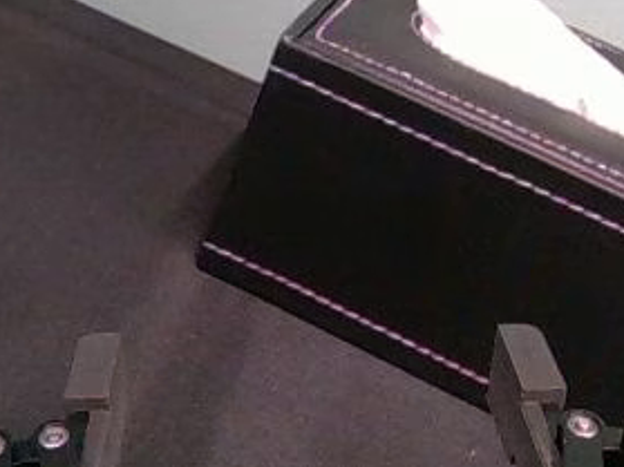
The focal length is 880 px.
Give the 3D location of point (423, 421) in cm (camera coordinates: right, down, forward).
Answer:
(3.6, 6.1, 29.7)

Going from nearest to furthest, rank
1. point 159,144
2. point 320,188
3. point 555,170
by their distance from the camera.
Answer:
point 555,170, point 320,188, point 159,144

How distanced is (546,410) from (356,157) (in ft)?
0.392

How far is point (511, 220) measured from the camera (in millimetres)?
269

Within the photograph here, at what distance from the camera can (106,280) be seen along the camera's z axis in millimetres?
293

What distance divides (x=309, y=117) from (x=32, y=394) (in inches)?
4.53

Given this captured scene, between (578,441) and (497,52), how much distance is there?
16.7 centimetres

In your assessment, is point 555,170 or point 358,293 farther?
point 358,293

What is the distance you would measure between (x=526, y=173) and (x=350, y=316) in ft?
0.268

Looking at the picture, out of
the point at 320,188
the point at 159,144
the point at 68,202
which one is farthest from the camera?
the point at 159,144

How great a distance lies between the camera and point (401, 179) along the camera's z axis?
0.272 meters

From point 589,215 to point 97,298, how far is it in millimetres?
154

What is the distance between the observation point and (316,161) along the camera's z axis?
10.93 inches

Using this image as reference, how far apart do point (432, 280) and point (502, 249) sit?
0.026 m

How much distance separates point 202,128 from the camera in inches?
15.12

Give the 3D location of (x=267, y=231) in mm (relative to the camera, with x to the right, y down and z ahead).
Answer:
(-15, -1, 297)

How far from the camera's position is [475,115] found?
0.857 feet

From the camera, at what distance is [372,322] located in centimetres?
30.4

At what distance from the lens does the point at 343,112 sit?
0.872 feet

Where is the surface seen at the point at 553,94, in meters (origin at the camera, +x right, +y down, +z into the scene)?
(0.079, -0.046, 0.294)

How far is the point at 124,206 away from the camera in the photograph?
12.81 inches

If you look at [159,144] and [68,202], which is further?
[159,144]

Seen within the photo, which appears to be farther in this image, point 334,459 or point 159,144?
point 159,144
